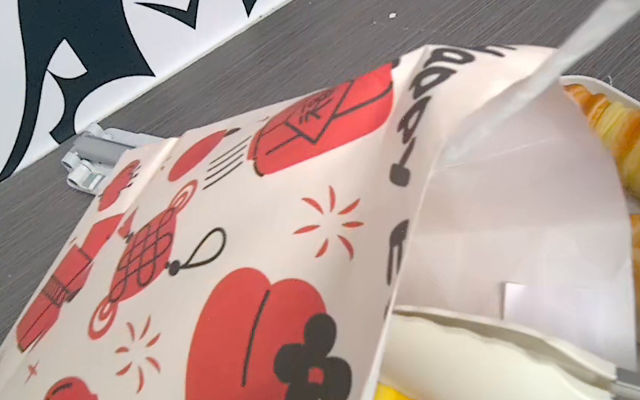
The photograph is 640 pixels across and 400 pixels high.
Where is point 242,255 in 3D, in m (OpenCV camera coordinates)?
(-0.026, 0.017, 0.166)

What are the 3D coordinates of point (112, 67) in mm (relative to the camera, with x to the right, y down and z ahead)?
(-211, -126, 514)

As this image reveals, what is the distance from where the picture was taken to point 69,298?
227mm

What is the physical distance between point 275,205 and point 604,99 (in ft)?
0.97

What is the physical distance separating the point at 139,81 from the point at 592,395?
1.648ft

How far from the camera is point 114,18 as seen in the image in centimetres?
49.0

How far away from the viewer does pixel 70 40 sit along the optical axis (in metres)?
0.48

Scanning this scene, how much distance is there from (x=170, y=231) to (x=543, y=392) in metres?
0.15

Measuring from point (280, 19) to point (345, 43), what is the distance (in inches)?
3.44

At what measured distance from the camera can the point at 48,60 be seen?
477 mm

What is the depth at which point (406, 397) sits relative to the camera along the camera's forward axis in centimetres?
18.9

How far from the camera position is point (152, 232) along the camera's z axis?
0.21 meters

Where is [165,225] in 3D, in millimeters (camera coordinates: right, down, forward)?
(-65, 10, 211)

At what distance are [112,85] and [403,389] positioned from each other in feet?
1.49

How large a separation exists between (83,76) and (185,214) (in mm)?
369

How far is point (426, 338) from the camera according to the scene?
0.593ft

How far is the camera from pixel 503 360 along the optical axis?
16.9 cm

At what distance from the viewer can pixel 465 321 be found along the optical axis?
0.583 feet
